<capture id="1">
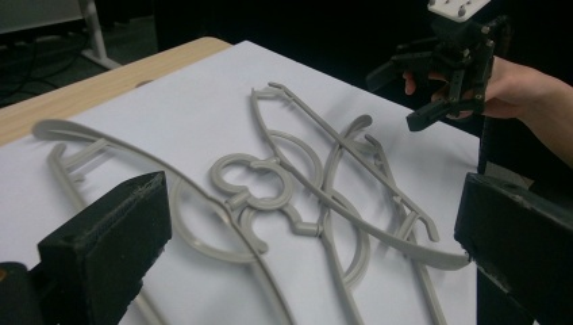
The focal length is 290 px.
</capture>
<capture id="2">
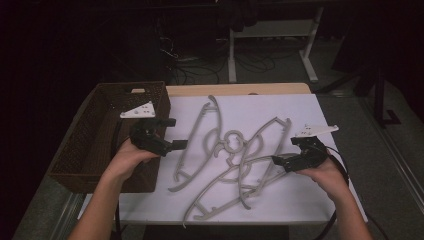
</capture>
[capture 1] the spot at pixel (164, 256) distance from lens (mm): 263
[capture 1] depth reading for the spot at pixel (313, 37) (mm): 927
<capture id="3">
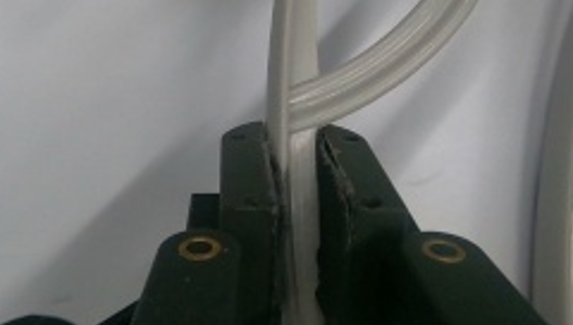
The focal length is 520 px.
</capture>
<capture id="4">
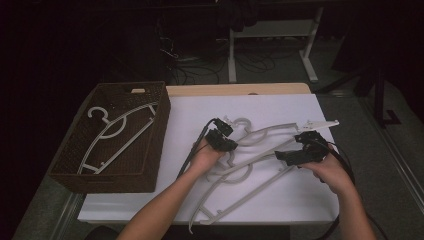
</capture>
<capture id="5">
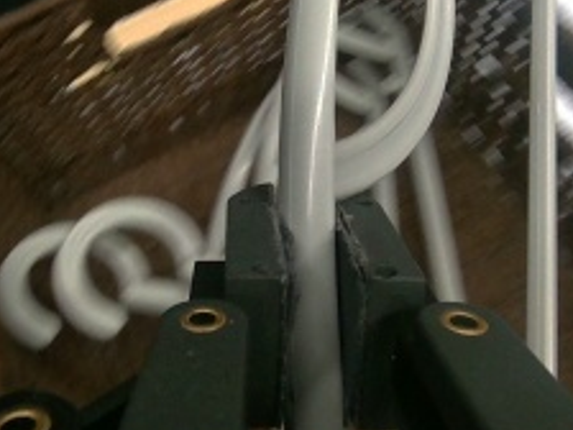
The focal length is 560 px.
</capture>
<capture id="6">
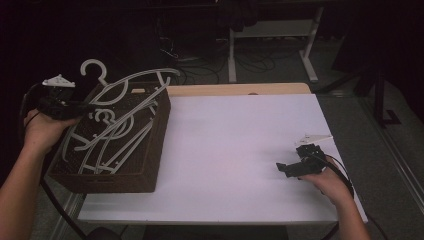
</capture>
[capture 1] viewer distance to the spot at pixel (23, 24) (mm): 1614
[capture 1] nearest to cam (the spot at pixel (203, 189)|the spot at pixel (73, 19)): spot at pixel (203, 189)
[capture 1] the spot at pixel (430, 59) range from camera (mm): 353
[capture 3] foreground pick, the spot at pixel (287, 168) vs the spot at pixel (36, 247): spot at pixel (287, 168)
